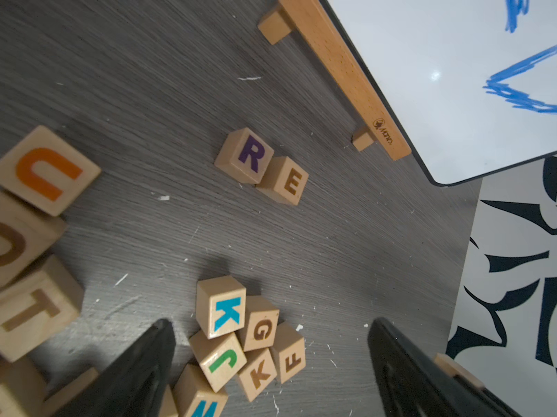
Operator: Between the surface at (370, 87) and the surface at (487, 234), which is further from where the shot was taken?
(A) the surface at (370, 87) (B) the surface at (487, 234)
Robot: (B) the surface at (487, 234)
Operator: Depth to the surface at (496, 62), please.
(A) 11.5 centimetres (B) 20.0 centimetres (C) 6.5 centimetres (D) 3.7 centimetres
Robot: (B) 20.0 centimetres
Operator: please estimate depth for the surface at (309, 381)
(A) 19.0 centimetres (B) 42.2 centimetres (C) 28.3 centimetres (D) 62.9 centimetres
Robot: (C) 28.3 centimetres
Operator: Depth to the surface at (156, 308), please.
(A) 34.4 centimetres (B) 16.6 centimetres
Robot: (B) 16.6 centimetres
